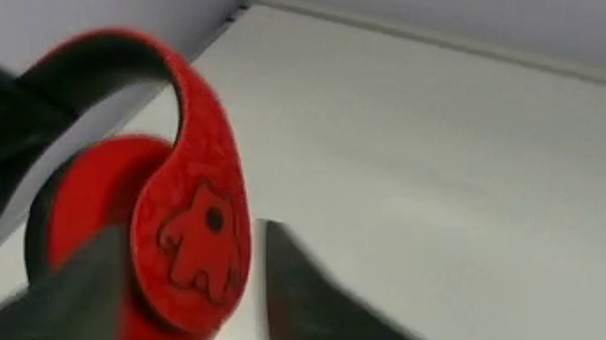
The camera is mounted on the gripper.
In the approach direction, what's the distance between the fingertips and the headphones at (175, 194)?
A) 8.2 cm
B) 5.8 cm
B)
